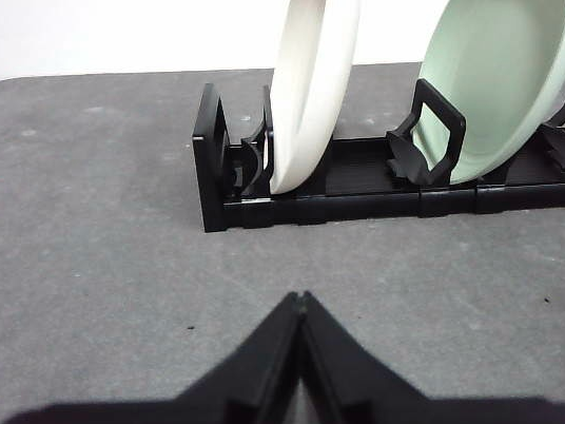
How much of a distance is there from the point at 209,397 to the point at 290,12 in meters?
0.401

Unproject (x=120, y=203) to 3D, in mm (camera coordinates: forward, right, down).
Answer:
(404, -134, -7)

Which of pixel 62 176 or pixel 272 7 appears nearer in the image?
pixel 62 176

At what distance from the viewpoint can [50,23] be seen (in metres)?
0.674

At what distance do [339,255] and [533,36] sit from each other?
21.1 centimetres

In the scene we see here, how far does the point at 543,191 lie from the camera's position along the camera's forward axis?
1.222 feet

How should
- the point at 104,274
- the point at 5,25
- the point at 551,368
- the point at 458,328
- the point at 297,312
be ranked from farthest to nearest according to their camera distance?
the point at 5,25 > the point at 104,274 > the point at 458,328 > the point at 551,368 > the point at 297,312

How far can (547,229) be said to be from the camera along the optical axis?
0.355 meters

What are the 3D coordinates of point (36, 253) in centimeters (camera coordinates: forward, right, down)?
(34.9, -17.5, 3.0)

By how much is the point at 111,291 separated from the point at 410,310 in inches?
7.47

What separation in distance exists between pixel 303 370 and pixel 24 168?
0.432 metres

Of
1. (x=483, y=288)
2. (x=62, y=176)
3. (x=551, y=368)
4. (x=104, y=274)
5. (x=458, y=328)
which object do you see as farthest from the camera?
(x=62, y=176)

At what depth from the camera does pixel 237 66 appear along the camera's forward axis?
2.357ft

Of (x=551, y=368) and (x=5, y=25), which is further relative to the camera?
(x=5, y=25)

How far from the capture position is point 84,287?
1.039 ft

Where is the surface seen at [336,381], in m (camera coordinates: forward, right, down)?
(0.083, 0.009, 0.030)

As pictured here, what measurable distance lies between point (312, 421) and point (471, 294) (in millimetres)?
224

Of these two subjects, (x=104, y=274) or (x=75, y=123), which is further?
(x=75, y=123)

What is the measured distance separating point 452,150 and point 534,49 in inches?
3.49

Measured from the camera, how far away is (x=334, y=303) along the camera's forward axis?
0.297 m

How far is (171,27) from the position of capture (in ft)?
2.245

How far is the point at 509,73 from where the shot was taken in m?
0.361

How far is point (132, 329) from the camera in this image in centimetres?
28.5
